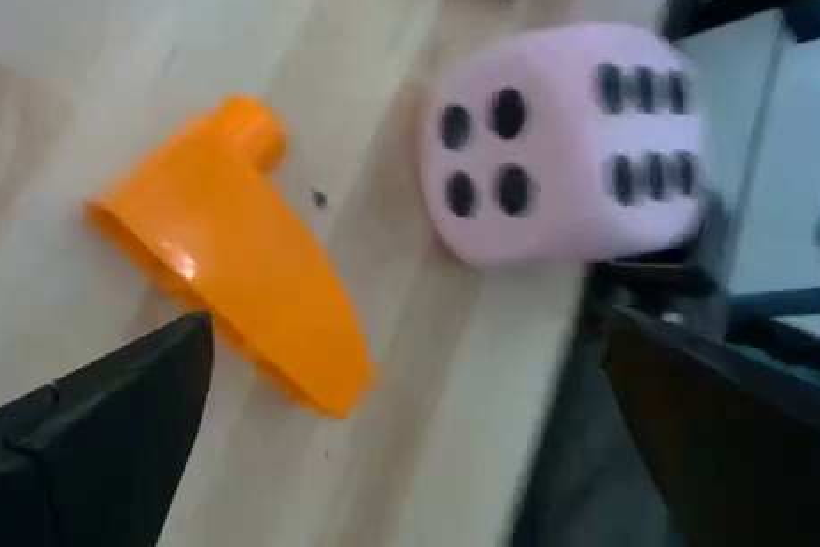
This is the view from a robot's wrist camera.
Prompt: In a coordinate system for this image where y increases upward, would the pink dotted die near [561, 139] get a higher y value than the peg?
Response: yes

Prompt: If you stuck a marker halfway between the pink dotted die near [561, 139] and the peg, which side of the marker would the pink dotted die near [561, 139] be on, right or left?
Response: right

Prompt: Does dragging the peg leftward take it away from the middle of the image?
Response: yes

